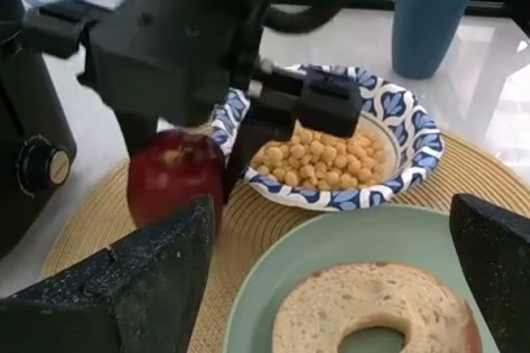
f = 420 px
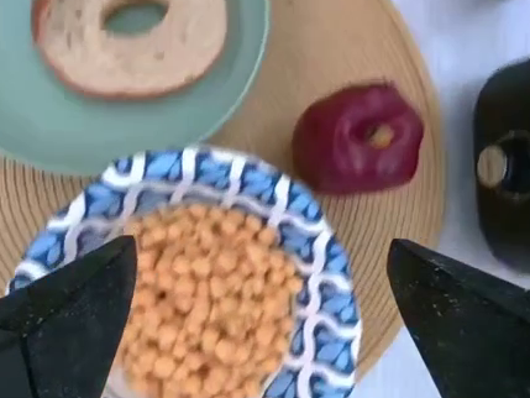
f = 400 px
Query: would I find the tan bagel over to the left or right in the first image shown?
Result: Right.
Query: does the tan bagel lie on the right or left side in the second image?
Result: Left.
